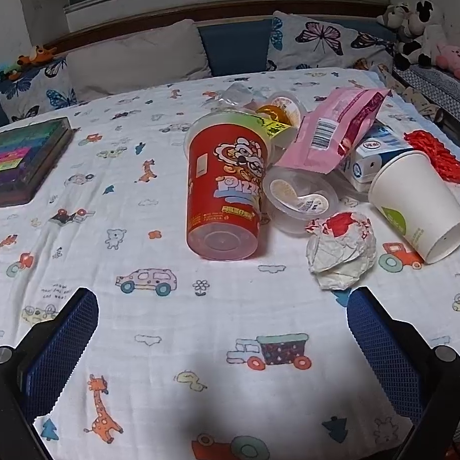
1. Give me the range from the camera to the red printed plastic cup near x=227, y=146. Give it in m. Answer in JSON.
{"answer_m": 0.259}
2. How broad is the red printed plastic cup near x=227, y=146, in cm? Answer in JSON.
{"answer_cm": 6.0}
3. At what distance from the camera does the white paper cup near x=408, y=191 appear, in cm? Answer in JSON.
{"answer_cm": 22.3}
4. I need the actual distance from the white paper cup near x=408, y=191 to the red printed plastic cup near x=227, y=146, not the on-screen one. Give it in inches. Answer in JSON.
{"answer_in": 6.3}
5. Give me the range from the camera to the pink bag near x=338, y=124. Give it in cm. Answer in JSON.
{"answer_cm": 25.5}
